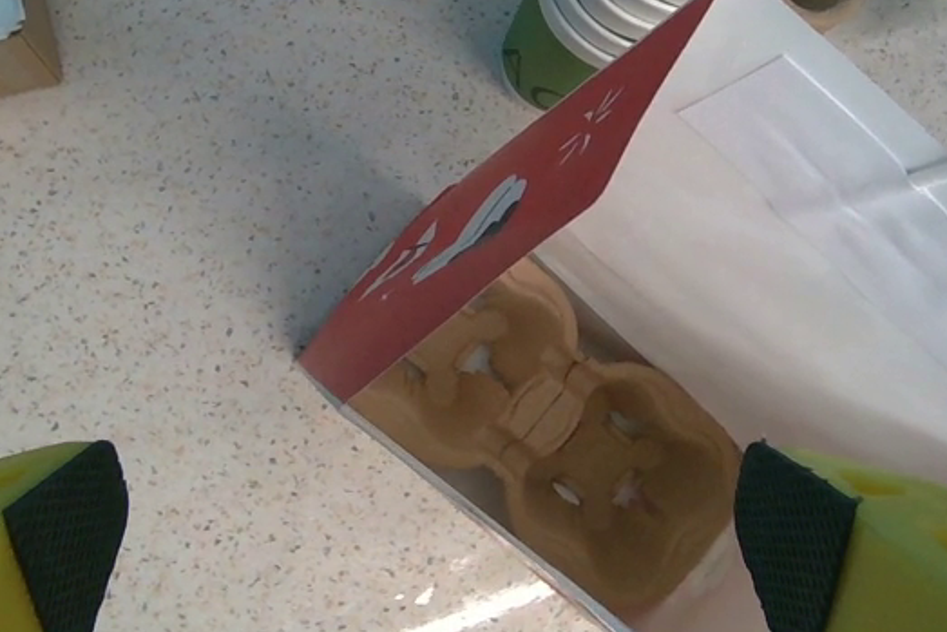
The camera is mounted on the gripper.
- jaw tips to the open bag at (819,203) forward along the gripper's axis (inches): 3.4
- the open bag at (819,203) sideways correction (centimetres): 9.4 right
